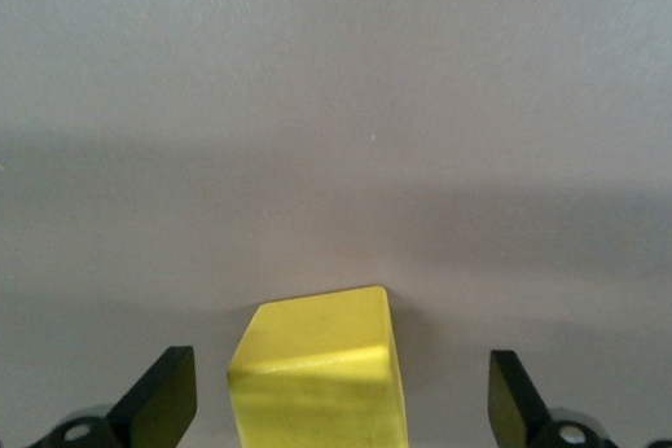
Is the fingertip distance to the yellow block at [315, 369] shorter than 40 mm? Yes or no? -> Yes
